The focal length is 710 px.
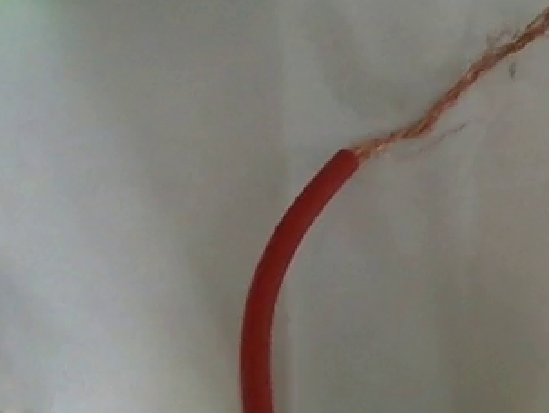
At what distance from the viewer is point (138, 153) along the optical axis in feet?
0.301

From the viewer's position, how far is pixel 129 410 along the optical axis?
9.6cm

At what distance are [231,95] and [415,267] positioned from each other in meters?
0.032

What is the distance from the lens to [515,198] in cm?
8.8

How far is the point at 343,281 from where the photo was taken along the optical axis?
9.1cm

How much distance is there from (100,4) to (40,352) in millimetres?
45

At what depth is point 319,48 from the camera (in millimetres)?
88

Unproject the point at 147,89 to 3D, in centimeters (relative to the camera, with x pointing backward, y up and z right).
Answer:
(-9.1, 1.4, -1.5)

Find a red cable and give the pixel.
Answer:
(254, 366)

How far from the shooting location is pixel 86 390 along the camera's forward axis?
0.316 feet

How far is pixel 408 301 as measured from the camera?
3.58 inches

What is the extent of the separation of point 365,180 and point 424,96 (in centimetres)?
1.3

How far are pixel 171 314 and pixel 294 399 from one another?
20 millimetres

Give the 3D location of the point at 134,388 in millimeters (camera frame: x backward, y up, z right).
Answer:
(-96, -24, -18)

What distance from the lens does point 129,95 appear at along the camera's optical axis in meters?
0.091
